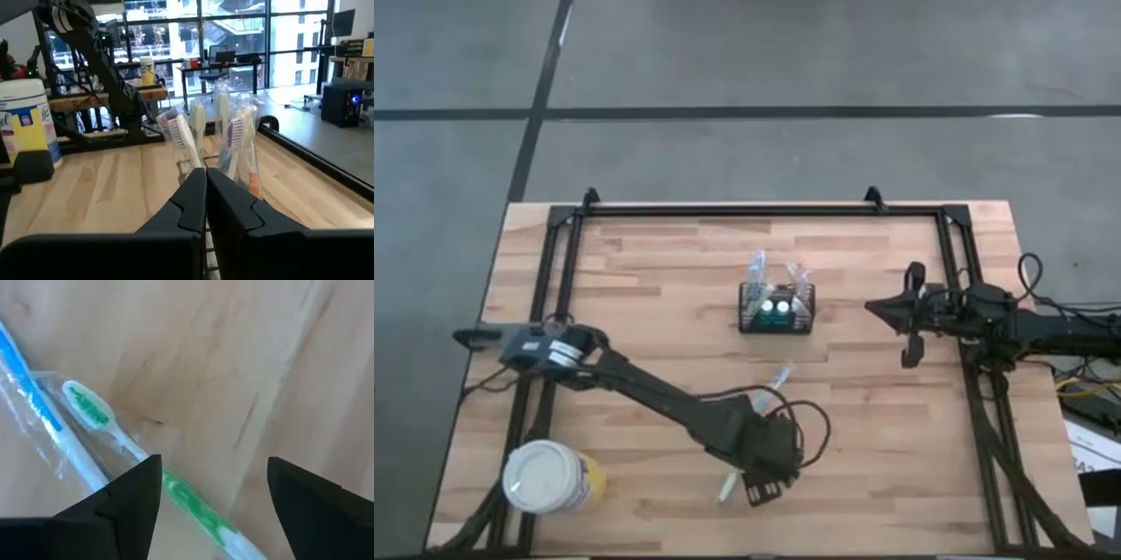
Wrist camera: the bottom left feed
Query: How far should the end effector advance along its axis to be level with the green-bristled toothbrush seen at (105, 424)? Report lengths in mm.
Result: 34
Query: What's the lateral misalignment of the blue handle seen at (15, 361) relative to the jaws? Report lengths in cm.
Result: left 9.9
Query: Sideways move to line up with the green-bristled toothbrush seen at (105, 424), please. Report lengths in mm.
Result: left 58
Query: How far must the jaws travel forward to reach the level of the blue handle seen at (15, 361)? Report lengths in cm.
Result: 3.1
